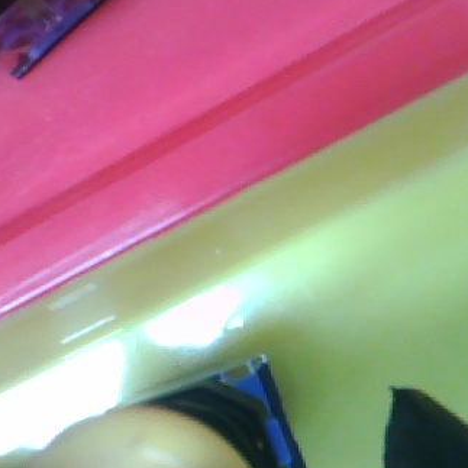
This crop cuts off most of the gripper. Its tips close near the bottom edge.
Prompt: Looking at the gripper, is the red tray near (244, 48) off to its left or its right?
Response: Right, I think.

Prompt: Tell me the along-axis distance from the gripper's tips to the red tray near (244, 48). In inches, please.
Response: Approximately 3 inches.

